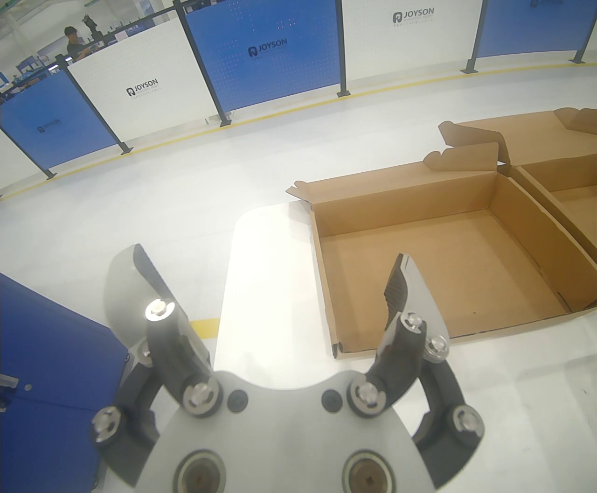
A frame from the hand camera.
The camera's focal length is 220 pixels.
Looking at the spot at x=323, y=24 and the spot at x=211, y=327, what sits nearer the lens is the spot at x=211, y=327.
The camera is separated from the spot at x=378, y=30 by 7.3 ft.
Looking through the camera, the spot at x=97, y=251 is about 5.9 ft away.
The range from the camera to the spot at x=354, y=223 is 1.3 ft.
